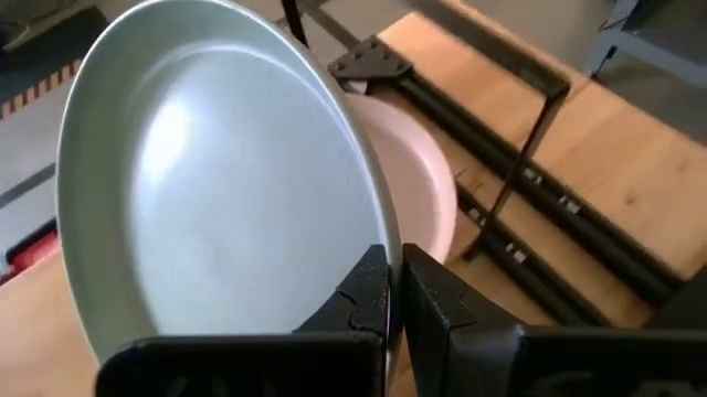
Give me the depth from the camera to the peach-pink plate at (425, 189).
Close to 253 mm.

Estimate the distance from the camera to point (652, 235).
Roughly 259 mm from the viewpoint.

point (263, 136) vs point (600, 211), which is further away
Point (600, 211) sits farther back.

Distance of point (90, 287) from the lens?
That's 181 mm.

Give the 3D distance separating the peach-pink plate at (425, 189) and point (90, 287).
About 204 mm.

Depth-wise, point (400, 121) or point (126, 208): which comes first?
Point (126, 208) sits closer.

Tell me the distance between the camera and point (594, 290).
Roughly 251 mm.

